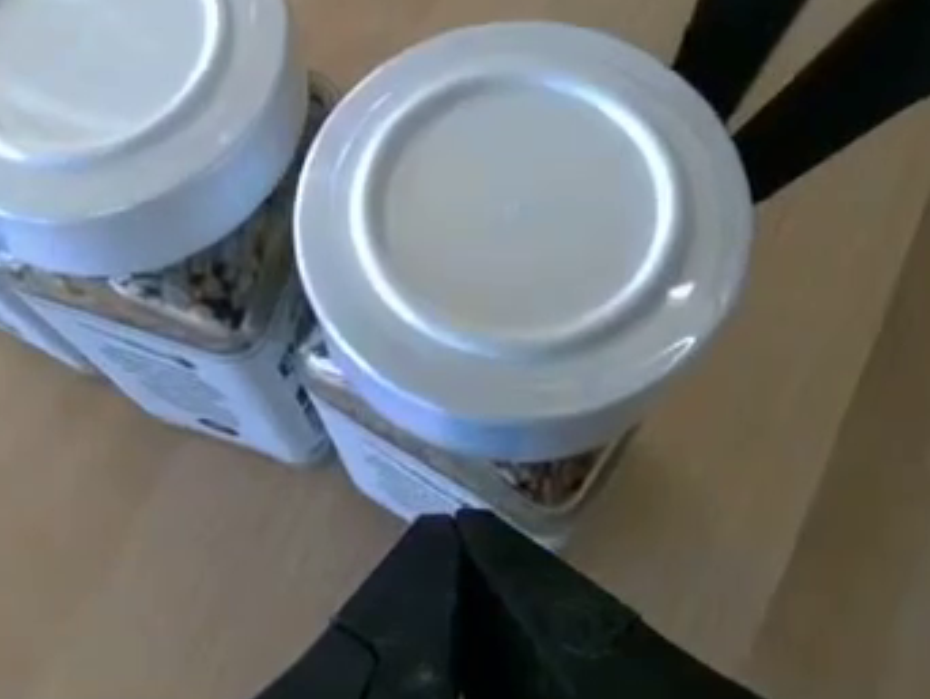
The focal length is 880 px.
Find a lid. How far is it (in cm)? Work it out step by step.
Pixel: (526, 213)
Edges: (368, 401), (659, 66)
Apparent size = sqrt((659 - 368)^2 + (401 - 66)^2) = 444 px
True size ≈ 4.4 cm
Distance = focal length * true size / apparent size = 880 * 4.4 / 444 = 8.7 cm
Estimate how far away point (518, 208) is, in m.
0.084
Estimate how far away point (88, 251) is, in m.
0.095
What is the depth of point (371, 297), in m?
0.084
